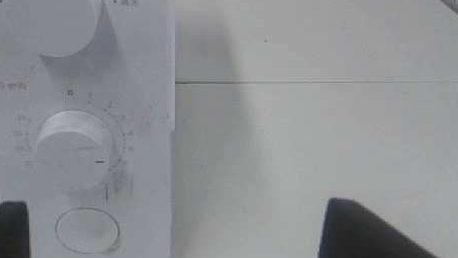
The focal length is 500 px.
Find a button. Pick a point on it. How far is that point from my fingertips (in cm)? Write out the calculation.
Where the fingertips would meet: at (175, 235), depth ≈ 12.0 cm
Button: at (89, 231), depth ≈ 29.0 cm
Ahead = object depth - fingertip depth = 29.0 - 12.0 = 17.0 cm
Right of the fingertips ≈ -4.9 cm
Down from the fingertips ≈ 4.1 cm
Straight-line distance = sqrt(ahead^2 + right^2 + down^2) = sqrt(17.0^2 + (-4.9)^2 + 4.1^2) = 18.2 cm
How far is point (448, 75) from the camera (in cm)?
55.8
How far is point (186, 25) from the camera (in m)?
0.658
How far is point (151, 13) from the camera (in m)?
0.222
